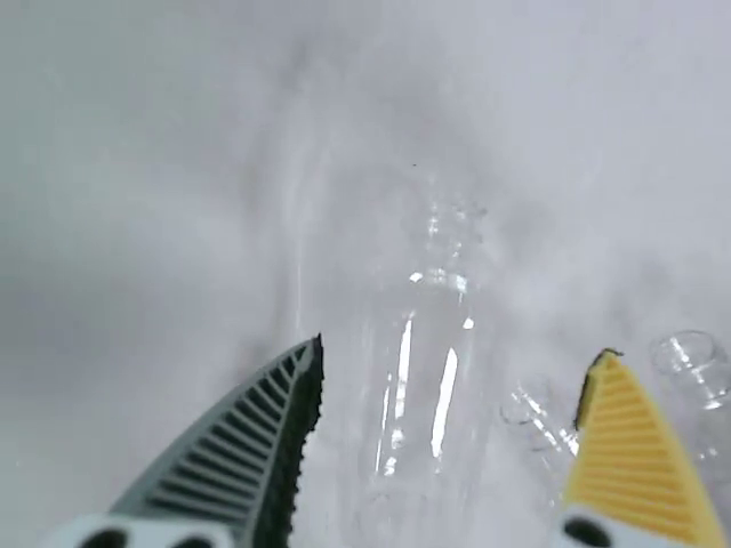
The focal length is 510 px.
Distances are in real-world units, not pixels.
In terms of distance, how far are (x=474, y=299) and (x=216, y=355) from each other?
3.28 inches

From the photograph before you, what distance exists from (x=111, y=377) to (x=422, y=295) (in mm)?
103

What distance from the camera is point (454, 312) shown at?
0.524ft

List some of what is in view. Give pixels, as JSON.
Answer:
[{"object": "clear bottle", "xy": [441, 297]}]

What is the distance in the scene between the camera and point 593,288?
0.16 metres

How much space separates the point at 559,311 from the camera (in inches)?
6.29

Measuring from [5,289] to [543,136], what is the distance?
0.16 metres

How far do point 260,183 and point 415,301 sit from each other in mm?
58

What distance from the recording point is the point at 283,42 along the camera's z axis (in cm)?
13.4

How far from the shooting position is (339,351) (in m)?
0.16

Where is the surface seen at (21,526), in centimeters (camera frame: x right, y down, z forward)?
(-12.8, 9.3, 19.0)

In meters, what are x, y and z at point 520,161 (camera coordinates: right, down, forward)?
(0.043, -0.032, 0.144)

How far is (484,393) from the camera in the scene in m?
0.17

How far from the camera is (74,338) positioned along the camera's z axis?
163 millimetres

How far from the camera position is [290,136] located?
0.14 metres
